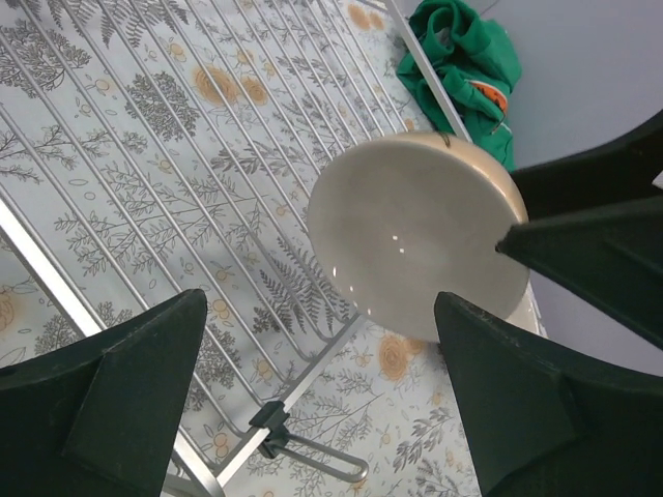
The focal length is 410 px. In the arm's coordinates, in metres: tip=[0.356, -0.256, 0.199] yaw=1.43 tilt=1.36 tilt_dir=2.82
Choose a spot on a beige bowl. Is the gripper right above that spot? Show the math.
Beige bowl: pixel (410, 211)
Going straight down, the gripper lands at: (154, 359)
Error right in the picture ≈ 0.058 m
Error up in the picture ≈ 0.058 m
Picture right, in the arm's axes = (cos(yaw), sin(yaw)) = (cos(1.43), sin(1.43)) = (0.140, 0.990)
Picture up, in the arm's axes = (-sin(yaw), cos(yaw)) = (-0.990, 0.140)
Move = error right · picture right + error up · picture up = 0.058 · (0.140, 0.990) + 0.058 · (-0.990, 0.140) = (-0.049, 0.066) m
Goal = tip + move = (0.356, -0.256) + (-0.049, 0.066) = (0.307, -0.190) m
Length of the move = √((-0.049)² + 0.066²) = 0.082 m
Lined up (within 0.02 m)? 0.082 ≥ 0.02, so no
